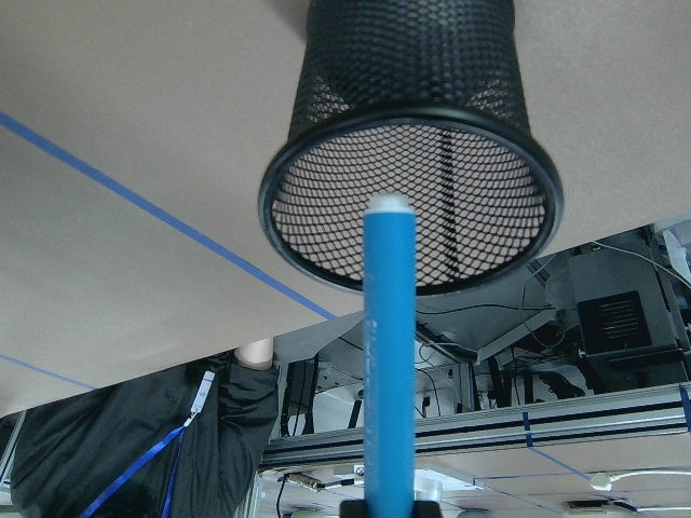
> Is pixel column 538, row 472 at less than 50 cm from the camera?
Nope
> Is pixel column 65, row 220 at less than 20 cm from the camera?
Nope
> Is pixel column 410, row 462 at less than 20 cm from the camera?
Yep
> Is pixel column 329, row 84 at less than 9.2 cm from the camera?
Nope
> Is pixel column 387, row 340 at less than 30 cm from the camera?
Yep
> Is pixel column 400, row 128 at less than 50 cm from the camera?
Yep
